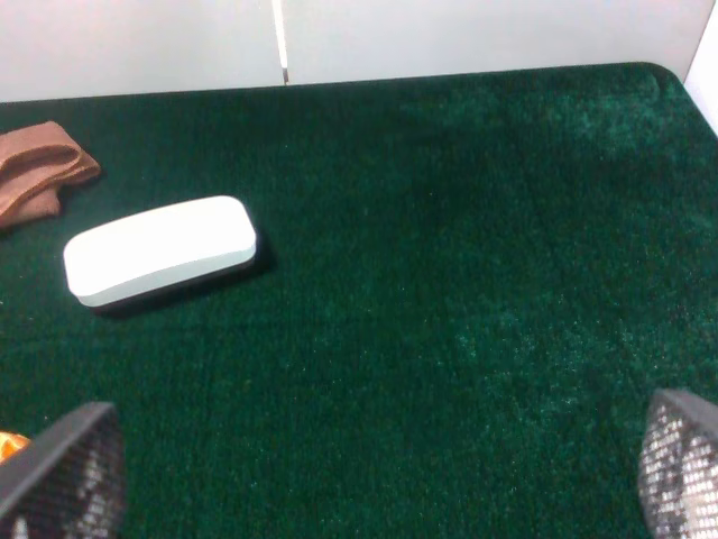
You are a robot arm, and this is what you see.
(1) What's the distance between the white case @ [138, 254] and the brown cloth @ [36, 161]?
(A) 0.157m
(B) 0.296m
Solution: A
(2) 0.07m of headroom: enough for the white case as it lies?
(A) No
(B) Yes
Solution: B
